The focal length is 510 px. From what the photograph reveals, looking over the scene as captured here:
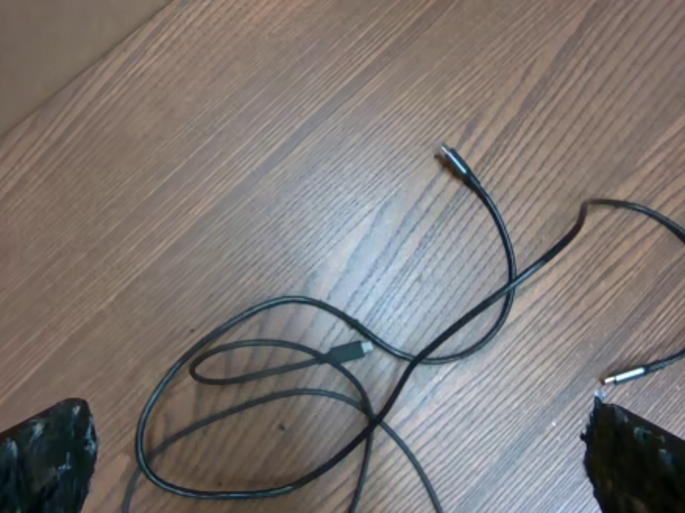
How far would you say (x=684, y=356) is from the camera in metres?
0.38

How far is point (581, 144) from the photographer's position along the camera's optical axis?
1.346ft

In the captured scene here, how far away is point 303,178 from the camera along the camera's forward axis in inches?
15.87

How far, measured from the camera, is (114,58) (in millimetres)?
422

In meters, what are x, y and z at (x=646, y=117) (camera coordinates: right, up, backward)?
(0.253, 0.116, -0.415)

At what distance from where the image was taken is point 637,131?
41.3 centimetres

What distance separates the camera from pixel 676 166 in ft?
1.33

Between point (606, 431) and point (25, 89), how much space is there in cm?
45.5

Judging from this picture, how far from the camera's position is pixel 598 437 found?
92 millimetres

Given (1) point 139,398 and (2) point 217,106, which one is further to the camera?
(2) point 217,106

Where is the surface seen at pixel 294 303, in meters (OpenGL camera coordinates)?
(-0.036, -0.035, -0.384)

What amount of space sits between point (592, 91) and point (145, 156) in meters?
0.37

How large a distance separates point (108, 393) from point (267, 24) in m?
0.32

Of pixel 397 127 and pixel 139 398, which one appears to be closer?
pixel 139 398

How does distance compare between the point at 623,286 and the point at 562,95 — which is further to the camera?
the point at 562,95

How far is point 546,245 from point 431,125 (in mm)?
133

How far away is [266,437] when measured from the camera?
0.37 meters

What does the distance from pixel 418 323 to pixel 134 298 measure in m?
0.21

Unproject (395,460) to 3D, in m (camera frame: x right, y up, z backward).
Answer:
(0.038, -0.146, -0.364)

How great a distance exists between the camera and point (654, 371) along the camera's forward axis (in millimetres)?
376

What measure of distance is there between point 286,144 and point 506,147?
178 mm
